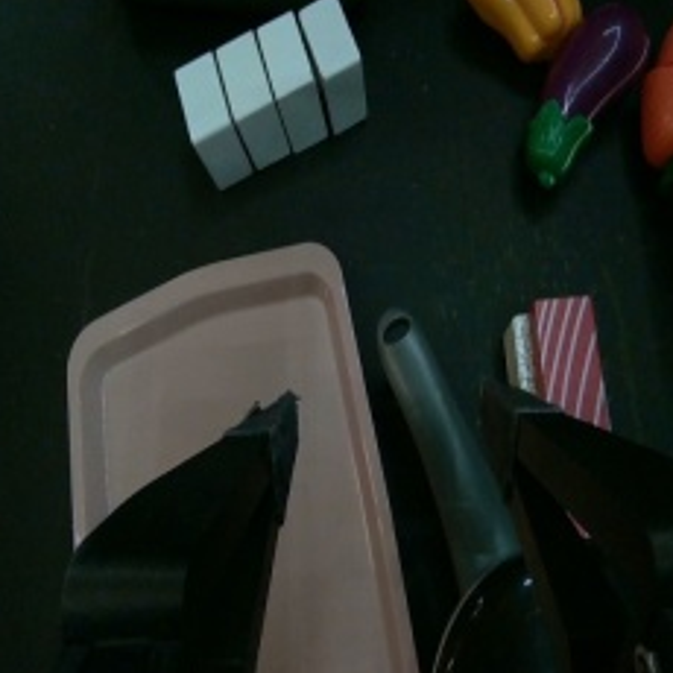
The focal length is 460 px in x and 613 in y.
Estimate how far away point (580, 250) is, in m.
0.238
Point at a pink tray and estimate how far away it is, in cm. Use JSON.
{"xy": [197, 419], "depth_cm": 23.9}
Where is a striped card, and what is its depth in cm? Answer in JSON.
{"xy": [574, 346], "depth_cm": 19.9}
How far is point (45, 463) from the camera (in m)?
0.241
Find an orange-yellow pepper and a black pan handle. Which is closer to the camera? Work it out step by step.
Orange-yellow pepper: at (522, 7), depth ≈ 23.7 cm
Black pan handle: at (434, 419), depth ≈ 19.2 cm
Depths: 19.2 < 23.7
Closer: black pan handle
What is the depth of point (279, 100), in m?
0.232
